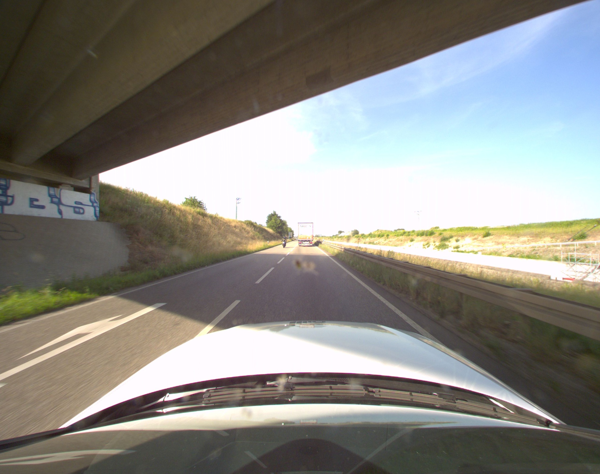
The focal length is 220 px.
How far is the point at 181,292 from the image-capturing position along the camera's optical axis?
21.3 feet

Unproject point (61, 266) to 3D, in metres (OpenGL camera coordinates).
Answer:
(-9.35, -1.17, -8.66)

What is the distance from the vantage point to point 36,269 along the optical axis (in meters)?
7.84

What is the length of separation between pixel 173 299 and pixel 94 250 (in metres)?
8.41

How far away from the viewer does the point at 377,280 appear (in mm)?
7625

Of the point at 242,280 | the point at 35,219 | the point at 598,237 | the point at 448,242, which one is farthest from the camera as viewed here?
the point at 448,242

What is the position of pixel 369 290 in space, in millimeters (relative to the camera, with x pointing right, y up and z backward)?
(1846, -1550, -6385)

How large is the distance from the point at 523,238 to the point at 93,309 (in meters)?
74.2

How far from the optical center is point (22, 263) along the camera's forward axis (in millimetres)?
7689

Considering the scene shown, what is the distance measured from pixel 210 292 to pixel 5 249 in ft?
25.4

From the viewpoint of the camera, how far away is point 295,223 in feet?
121

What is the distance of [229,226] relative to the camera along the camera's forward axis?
4131 centimetres

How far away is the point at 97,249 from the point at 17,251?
3004 millimetres

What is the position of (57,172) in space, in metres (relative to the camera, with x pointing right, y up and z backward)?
(-14.09, 3.59, -12.84)

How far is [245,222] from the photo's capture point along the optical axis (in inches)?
2371

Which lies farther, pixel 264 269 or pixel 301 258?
pixel 301 258

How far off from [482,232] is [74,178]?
3429 inches

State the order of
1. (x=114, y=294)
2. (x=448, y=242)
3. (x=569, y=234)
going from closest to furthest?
(x=114, y=294), (x=569, y=234), (x=448, y=242)

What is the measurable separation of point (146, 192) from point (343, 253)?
20.9 m

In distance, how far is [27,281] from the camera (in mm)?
7223

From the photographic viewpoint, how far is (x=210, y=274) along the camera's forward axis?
386 inches

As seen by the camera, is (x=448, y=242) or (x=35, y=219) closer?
(x=35, y=219)

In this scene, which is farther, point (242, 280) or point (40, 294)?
point (242, 280)
